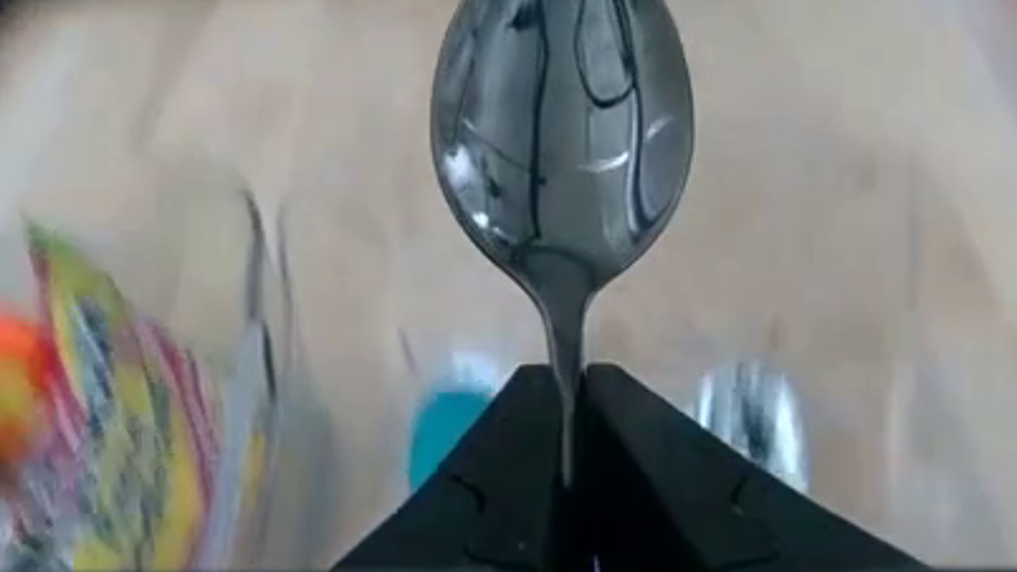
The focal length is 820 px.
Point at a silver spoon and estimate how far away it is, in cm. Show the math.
Position in the image: (560, 99)
Endpoints: (446, 197), (679, 197)
Apparent span = 679 - 446 = 233 px
True span ≈ 3.1 cm
Distance from the camera = focal length · true span / apparent span = 820 · 3.1 / 233 = 10.9 cm
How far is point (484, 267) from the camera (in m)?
0.353
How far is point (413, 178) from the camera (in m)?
0.390
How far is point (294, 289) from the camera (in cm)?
35.5
